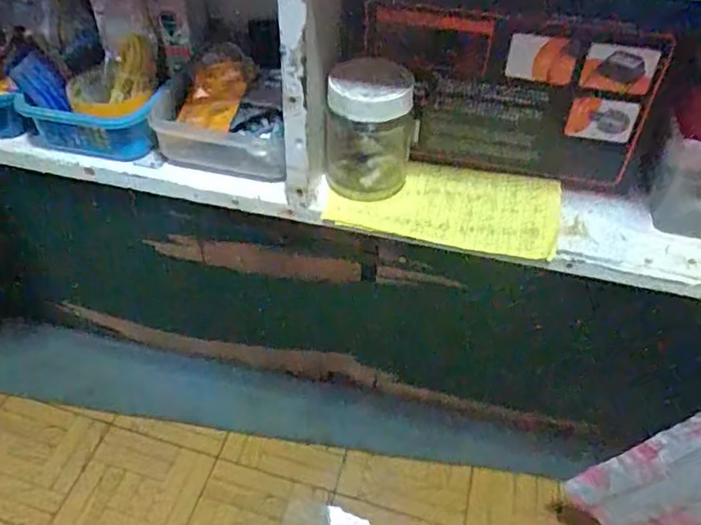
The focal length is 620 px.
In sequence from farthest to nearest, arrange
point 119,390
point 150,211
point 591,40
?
point 119,390, point 150,211, point 591,40

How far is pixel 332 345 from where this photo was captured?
1130mm

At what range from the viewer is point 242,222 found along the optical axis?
3.032 ft

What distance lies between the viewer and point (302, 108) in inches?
18.68

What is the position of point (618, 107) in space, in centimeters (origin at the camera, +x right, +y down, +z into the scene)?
(22.1, -12.7, 50.8)

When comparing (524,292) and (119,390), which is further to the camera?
(119,390)

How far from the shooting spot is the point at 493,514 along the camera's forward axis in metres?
1.001

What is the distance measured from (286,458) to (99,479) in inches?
12.44

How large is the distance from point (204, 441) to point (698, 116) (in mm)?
912

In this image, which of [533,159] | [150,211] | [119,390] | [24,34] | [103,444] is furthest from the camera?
[119,390]

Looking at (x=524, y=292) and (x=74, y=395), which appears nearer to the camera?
(x=524, y=292)

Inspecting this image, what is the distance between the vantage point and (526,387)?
1079 mm

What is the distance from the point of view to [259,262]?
1003 millimetres

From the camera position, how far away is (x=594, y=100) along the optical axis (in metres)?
0.510

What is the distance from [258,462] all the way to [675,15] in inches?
35.32

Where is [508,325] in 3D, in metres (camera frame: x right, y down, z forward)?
(0.271, 0.108, 1.060)

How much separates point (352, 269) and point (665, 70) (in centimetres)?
57.0

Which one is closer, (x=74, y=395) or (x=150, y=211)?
(x=150, y=211)

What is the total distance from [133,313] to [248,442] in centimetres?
32.7

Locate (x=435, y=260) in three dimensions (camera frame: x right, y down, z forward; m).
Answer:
(0.127, -0.003, 0.919)

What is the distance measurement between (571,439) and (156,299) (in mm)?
772

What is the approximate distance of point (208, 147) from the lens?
1.797 feet

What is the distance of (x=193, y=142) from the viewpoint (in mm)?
545
